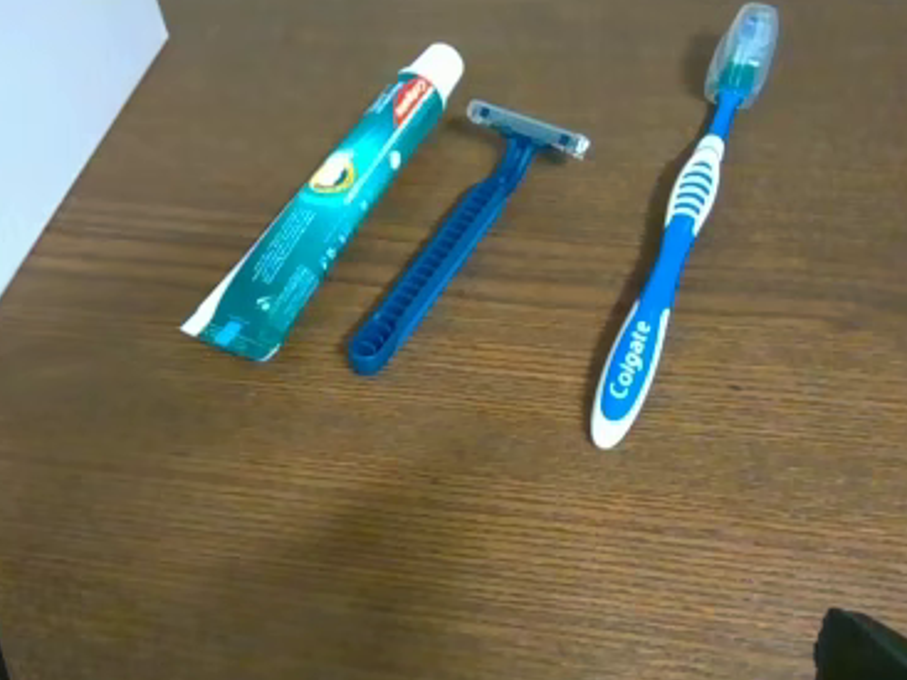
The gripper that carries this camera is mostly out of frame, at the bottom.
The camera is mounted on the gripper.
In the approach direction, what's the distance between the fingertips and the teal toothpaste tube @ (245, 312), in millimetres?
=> 160 millimetres forward.
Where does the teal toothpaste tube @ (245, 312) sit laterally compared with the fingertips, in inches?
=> 1.8 inches to the left, roughly.
